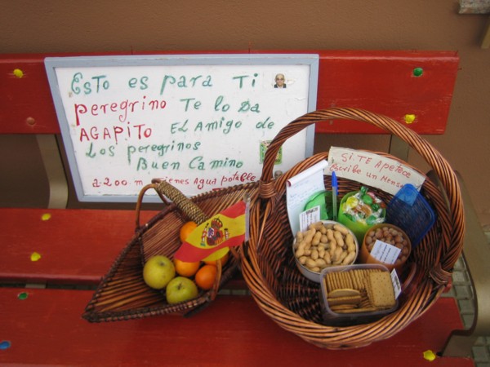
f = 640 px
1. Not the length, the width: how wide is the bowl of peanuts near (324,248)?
Roughly 12.1 centimeters
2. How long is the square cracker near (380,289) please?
Roughly 6.3 centimeters
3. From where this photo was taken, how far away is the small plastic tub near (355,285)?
Roughly 111.3 centimeters
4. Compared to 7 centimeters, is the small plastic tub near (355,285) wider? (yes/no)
Yes
